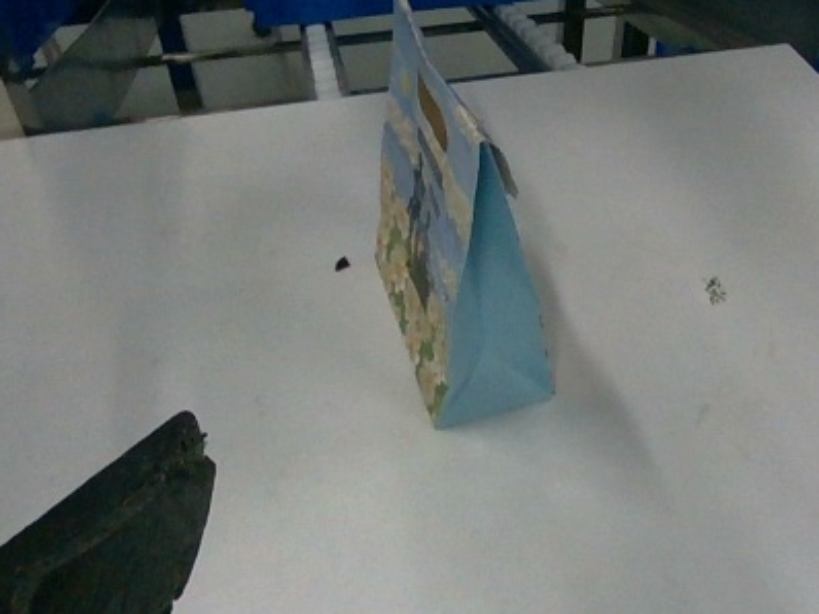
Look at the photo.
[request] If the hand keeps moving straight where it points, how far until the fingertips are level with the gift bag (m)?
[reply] Still 0.205 metres.
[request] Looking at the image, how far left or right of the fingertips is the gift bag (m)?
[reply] 0.022 metres left, roughly.
